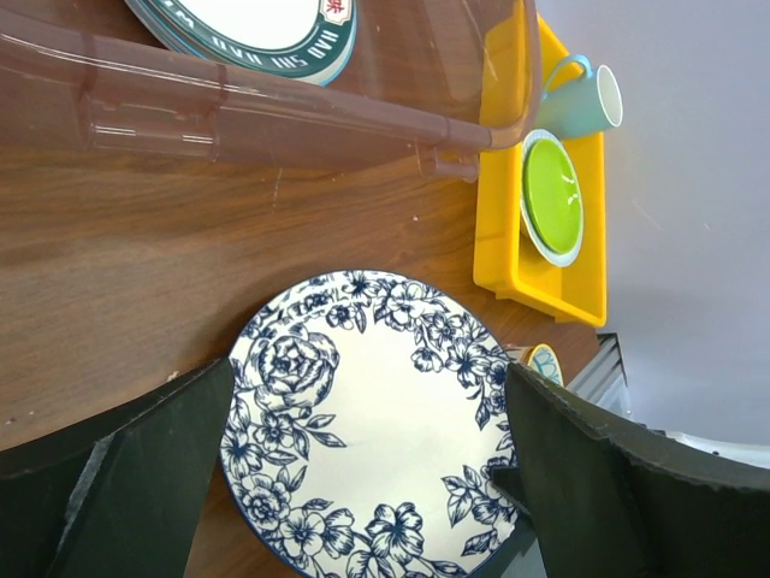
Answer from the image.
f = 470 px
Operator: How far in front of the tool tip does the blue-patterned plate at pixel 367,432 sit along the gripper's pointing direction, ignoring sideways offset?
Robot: Roughly 57 mm ahead of the tips.
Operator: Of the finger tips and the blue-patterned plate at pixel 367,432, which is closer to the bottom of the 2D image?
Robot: The blue-patterned plate at pixel 367,432 is closer to the bottom edge than the finger tips.
